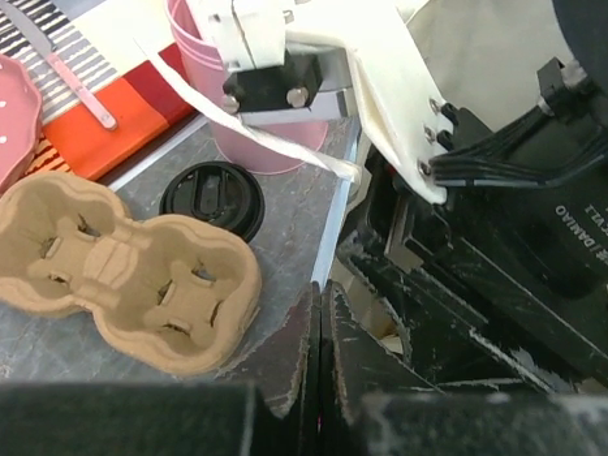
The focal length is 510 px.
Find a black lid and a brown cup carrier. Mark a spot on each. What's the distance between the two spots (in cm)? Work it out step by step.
Black lid: pixel (218, 193), depth ≈ 43.3 cm
Brown cup carrier: pixel (168, 285), depth ≈ 39.8 cm
Gap across the image ≈ 8.1 cm
Depth gap = 43.3 - 39.8 = 3.5 cm
Straight-line distance = √(gap across the image² + depth gap²) = √(8.1² + 3.5²) = 8.8 cm
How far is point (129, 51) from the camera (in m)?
0.509
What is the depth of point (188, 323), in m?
0.383
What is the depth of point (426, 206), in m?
0.144
